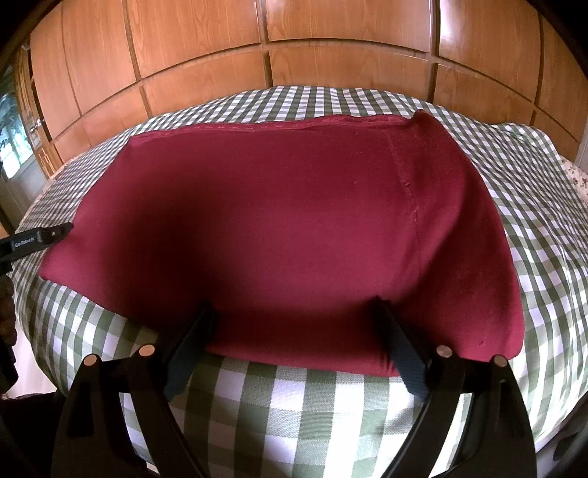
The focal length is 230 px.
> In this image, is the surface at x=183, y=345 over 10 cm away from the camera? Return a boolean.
false
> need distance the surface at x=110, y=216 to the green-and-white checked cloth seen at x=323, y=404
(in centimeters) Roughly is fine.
23 cm
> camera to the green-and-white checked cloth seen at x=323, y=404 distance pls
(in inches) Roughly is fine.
4 in
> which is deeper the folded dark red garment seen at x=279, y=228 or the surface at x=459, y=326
the folded dark red garment seen at x=279, y=228
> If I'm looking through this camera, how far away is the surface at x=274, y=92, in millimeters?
394 mm
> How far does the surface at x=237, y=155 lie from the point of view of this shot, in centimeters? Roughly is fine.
18 cm
